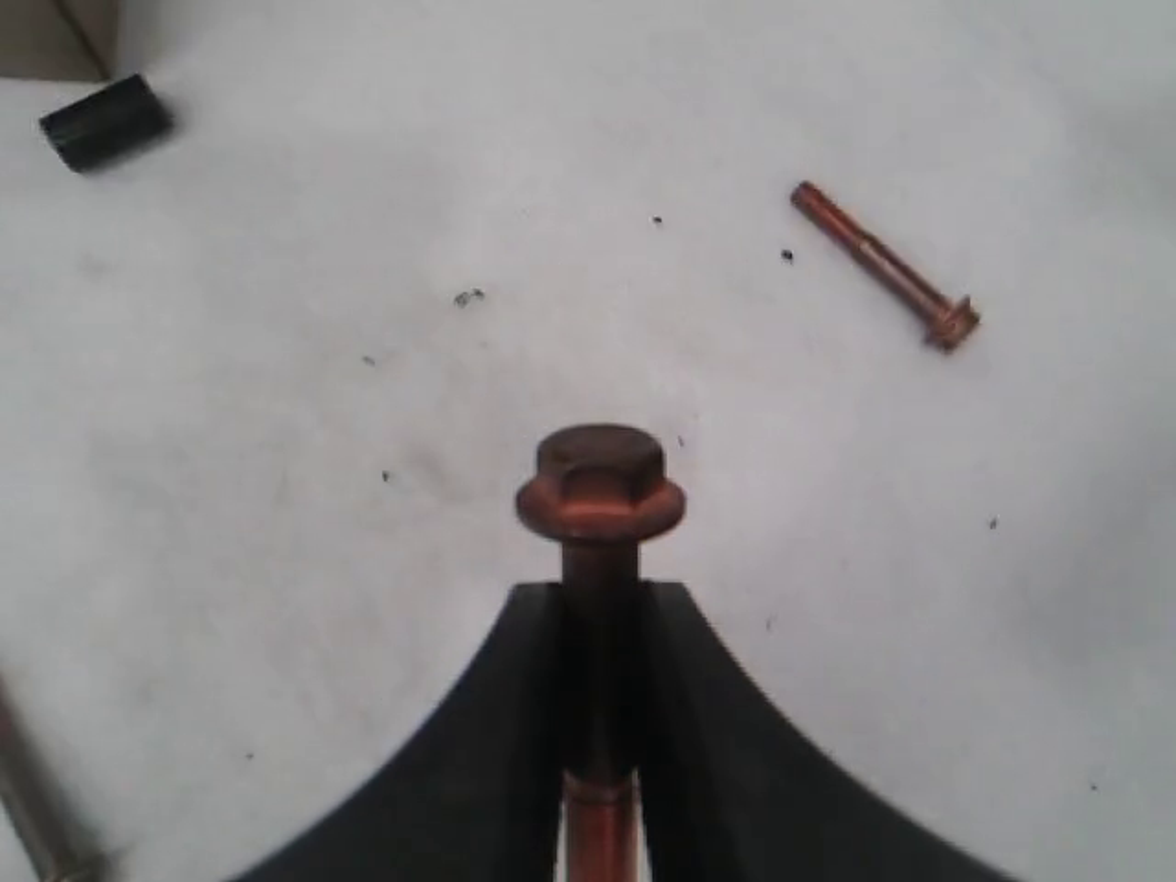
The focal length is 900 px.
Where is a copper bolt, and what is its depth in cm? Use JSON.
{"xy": [949, 320], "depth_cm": 33.3}
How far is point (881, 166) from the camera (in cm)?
36.0
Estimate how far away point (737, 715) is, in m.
0.083
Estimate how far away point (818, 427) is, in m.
0.320
